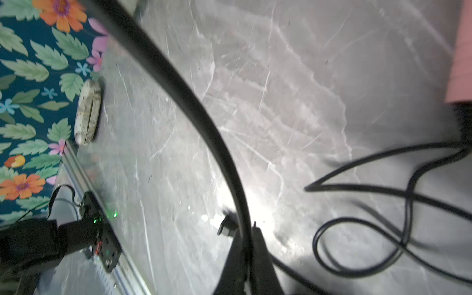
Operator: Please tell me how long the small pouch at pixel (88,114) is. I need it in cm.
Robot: 16.0 cm.
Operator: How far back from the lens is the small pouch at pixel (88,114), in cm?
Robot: 42.3 cm.
